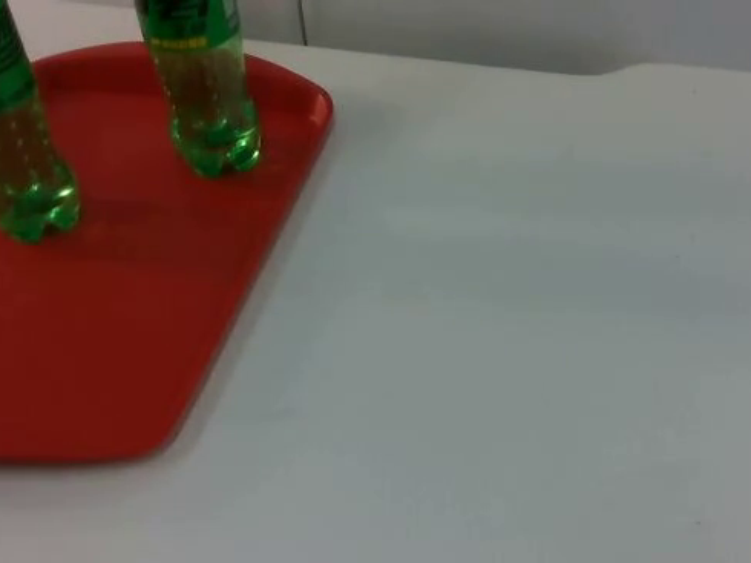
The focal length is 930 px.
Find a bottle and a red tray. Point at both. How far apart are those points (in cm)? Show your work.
Bottle: pixel (193, 39), depth: about 57.0 cm
Red tray: pixel (81, 338), depth: about 55.1 cm
Gap across the image: about 19.2 cm
Depth gap = 57.0 - 55.1 = 1.9 cm
Total distance = sqrt(gap across the image^2 + depth gap^2) = sqrt(19.2^2 + 1.9^2) = 19.3 cm
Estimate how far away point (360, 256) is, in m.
0.596
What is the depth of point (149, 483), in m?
0.483
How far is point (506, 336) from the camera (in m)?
0.546
